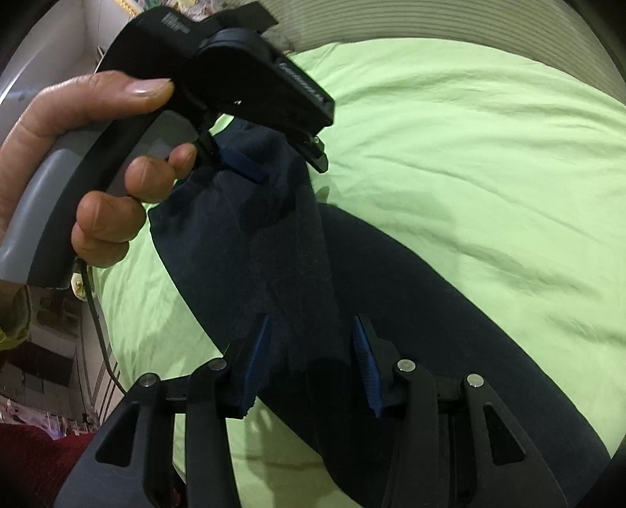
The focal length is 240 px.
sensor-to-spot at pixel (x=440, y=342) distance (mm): 128
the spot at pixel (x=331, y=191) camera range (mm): 223
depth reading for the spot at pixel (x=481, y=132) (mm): 175
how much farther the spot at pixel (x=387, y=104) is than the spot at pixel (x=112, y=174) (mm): 147
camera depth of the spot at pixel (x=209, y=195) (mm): 295
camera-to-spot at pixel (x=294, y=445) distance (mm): 146
